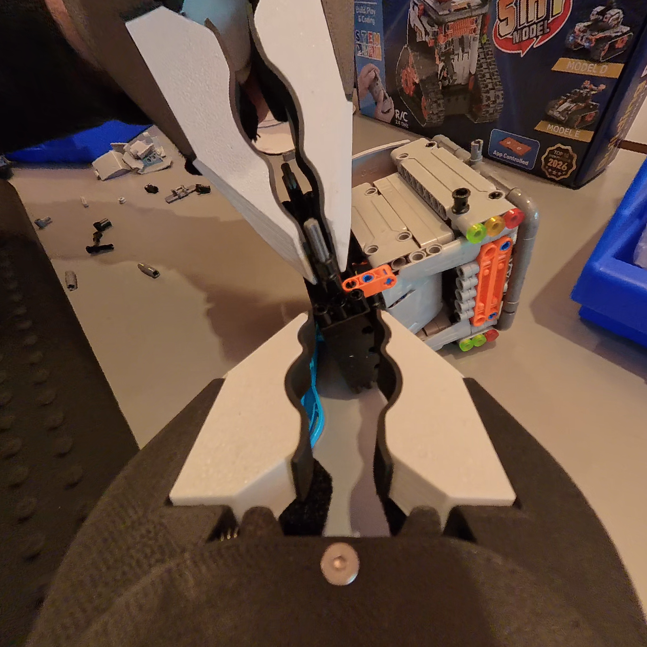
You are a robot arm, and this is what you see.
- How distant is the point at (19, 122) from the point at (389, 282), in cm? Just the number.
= 26.5
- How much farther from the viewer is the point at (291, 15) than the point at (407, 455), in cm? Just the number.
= 5.1
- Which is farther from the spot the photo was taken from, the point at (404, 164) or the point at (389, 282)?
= point at (404, 164)
